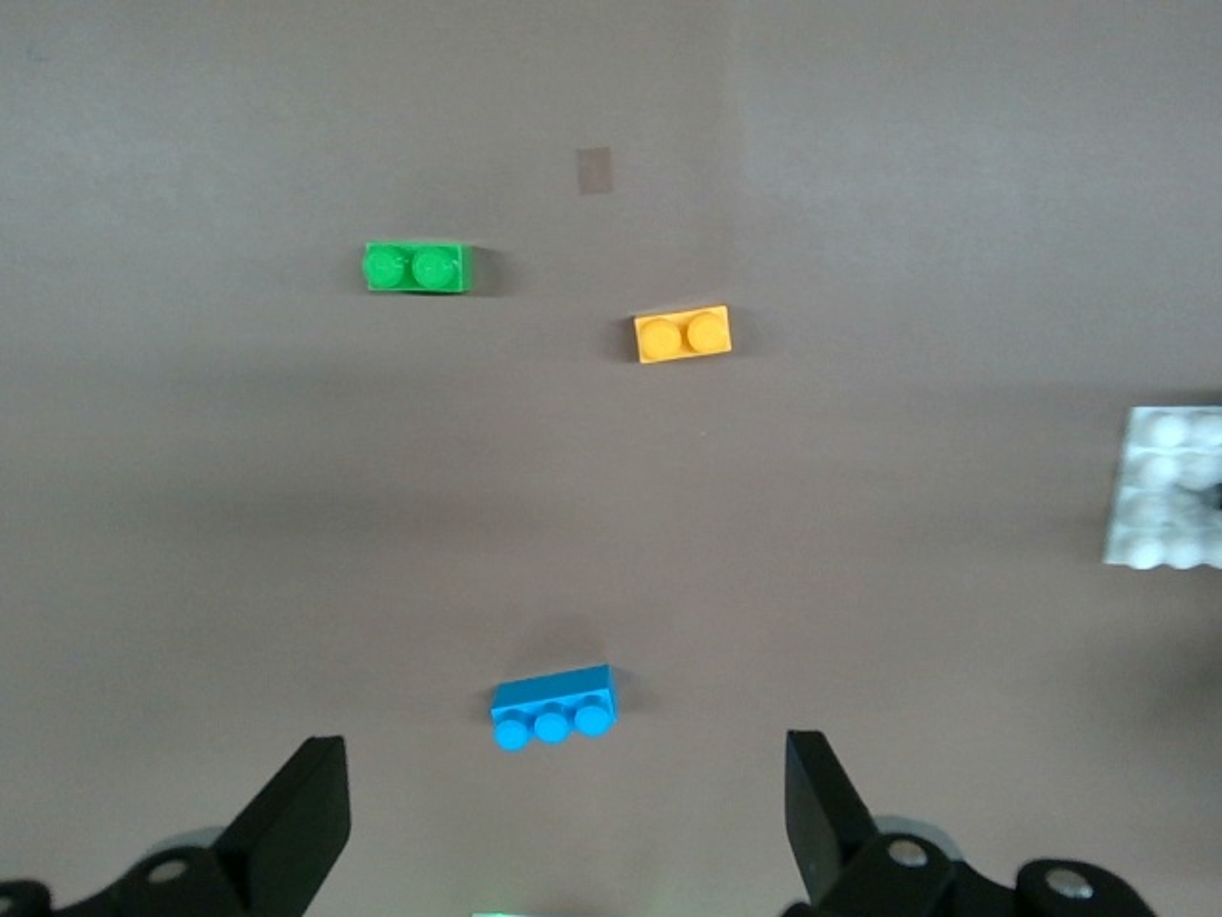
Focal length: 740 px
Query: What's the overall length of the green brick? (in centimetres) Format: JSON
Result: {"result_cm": 6.8}
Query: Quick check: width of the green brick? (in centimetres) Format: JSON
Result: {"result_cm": 3.2}
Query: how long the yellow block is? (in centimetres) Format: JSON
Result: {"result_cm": 5.9}
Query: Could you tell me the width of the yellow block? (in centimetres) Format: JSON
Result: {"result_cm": 3.1}
